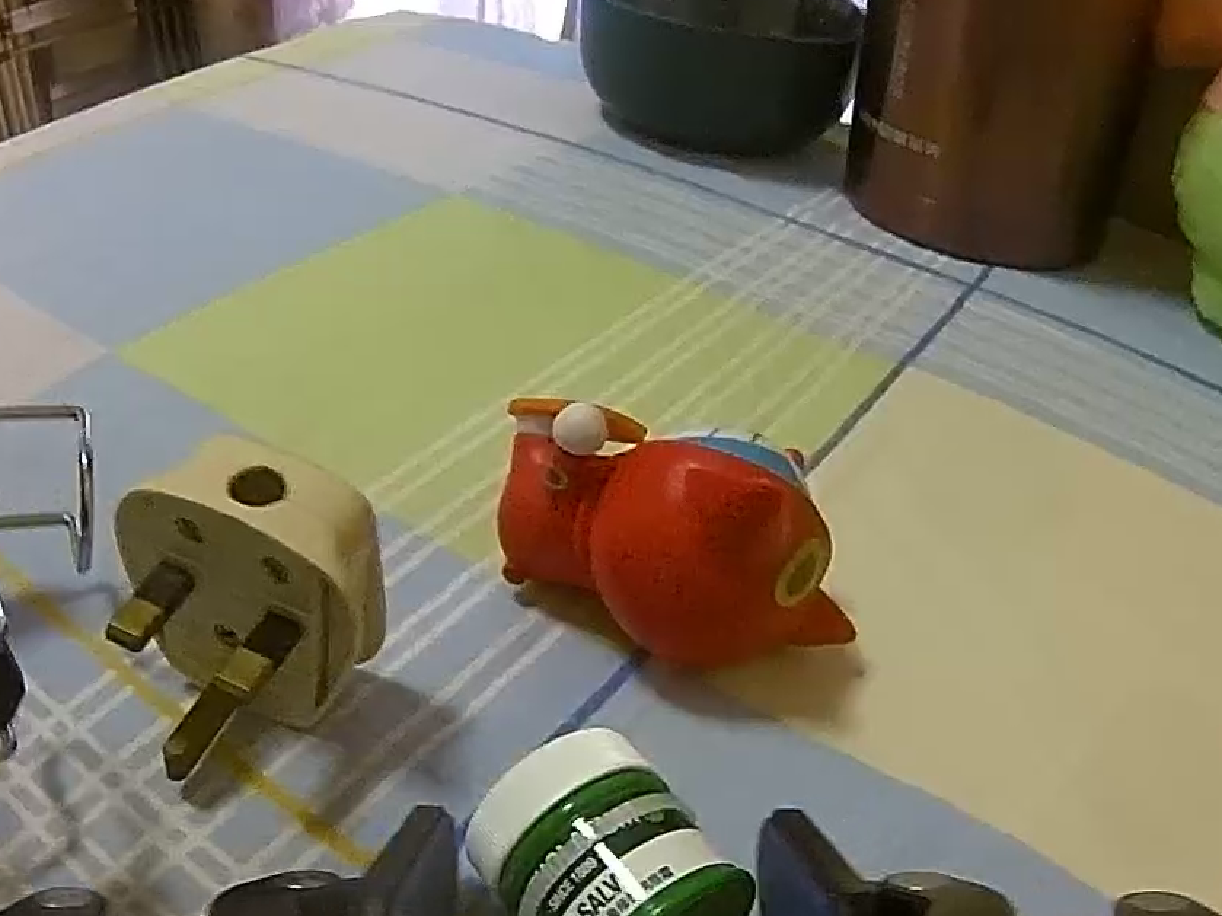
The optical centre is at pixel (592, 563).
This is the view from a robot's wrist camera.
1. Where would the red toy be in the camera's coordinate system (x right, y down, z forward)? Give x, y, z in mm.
17, -5, 183
